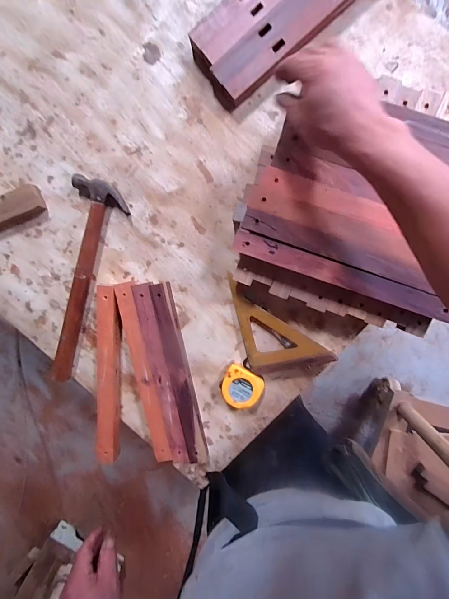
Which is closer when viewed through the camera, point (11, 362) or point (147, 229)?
point (147, 229)

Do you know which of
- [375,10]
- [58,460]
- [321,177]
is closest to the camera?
[321,177]

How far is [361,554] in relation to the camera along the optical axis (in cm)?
24.0

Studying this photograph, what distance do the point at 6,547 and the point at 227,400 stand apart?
5.138 feet

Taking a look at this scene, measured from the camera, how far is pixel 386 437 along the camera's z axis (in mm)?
1072

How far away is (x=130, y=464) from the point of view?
1.42m

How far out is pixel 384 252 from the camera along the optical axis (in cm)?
41.6

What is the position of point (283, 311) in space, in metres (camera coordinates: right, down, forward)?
(0.103, 0.021, 0.526)

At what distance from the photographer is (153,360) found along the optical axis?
0.53 meters

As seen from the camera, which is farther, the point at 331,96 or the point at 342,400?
the point at 342,400

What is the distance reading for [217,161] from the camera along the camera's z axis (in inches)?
19.88

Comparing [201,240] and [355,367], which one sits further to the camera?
[355,367]

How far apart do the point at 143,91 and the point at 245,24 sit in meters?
0.18

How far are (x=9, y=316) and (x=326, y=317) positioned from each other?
0.58 meters

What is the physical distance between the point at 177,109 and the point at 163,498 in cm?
157.3

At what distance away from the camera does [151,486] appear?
1.43 m

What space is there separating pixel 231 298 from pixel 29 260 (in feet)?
1.22

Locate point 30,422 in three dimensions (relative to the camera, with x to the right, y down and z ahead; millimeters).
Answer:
(-871, 550, 1361)

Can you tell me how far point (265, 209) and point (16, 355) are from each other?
1.43 m

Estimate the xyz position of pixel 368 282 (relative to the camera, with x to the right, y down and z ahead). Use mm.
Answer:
(201, -24, 423)

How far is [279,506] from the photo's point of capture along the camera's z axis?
40.2 cm

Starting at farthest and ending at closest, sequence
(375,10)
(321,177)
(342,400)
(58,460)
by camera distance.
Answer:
(58,460) → (342,400) → (375,10) → (321,177)

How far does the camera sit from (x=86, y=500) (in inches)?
53.94
